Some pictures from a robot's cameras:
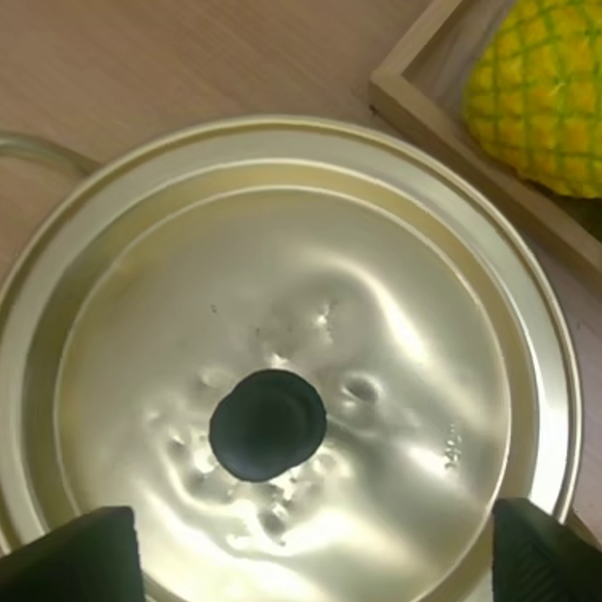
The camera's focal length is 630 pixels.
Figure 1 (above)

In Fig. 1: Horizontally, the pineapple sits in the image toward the right.
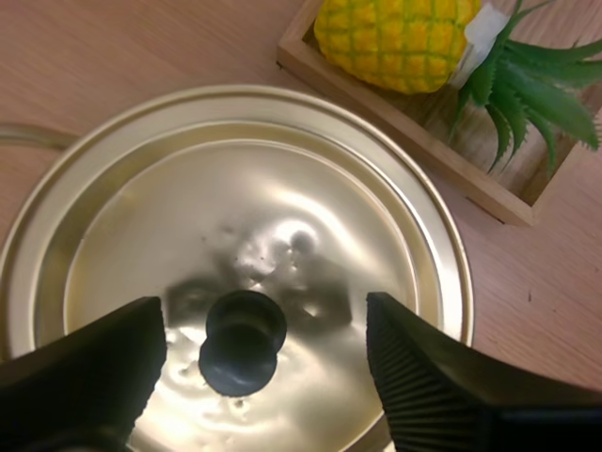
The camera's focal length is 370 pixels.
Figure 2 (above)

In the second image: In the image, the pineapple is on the right.
